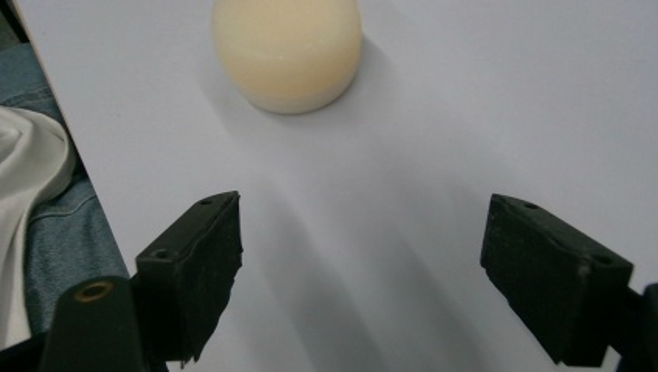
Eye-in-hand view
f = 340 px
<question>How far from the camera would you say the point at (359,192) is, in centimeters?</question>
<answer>14.0 centimeters</answer>
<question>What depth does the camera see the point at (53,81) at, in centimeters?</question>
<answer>17.5 centimeters</answer>
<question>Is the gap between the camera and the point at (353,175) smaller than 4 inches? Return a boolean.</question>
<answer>false</answer>
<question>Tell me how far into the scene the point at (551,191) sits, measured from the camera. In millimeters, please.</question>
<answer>136 millimeters</answer>
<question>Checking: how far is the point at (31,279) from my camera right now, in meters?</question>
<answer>0.223 meters</answer>
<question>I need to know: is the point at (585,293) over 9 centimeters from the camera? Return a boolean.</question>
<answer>false</answer>
